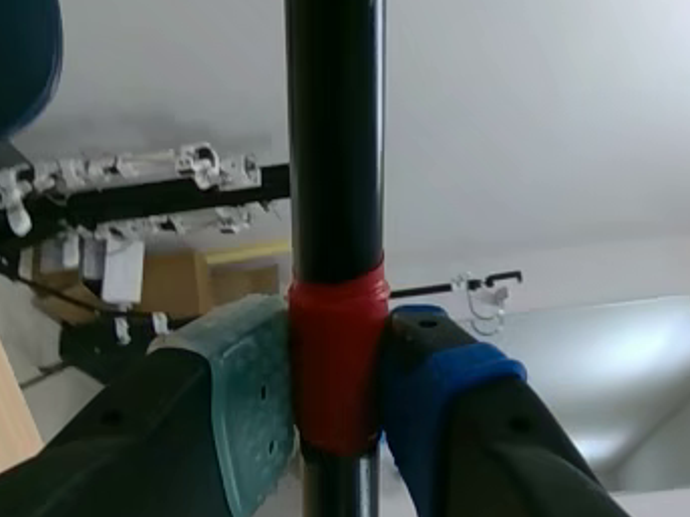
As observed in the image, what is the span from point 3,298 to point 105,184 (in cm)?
39.7

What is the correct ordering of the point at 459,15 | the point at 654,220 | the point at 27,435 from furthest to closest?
the point at 654,220
the point at 459,15
the point at 27,435

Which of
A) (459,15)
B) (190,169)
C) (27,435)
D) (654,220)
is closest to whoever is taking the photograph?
(27,435)

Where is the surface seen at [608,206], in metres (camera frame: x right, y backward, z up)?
(0.789, -2.313, 0.157)

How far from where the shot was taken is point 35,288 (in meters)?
2.061

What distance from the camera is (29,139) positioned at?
6.342 ft

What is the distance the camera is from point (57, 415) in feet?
7.111

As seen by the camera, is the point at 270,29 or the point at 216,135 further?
the point at 216,135

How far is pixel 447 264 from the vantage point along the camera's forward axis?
102.31 inches

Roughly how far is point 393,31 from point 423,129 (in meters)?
0.349

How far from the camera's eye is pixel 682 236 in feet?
8.248

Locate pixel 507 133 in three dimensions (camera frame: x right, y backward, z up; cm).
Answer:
(41.0, -197.0, 31.2)

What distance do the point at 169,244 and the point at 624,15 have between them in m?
1.399

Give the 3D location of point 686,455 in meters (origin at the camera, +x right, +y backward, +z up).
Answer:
(1.065, -2.335, -0.613)

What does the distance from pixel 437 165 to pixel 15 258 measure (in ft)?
3.511

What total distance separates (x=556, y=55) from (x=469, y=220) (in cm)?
71.7

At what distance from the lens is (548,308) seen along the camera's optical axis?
254.0cm

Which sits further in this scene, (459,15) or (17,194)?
(17,194)

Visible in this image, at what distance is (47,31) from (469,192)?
1711 millimetres

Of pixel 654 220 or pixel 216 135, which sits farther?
pixel 654 220

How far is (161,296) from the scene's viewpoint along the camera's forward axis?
7.622 feet

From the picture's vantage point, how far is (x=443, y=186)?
217.3 cm

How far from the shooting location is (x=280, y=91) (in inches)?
71.19
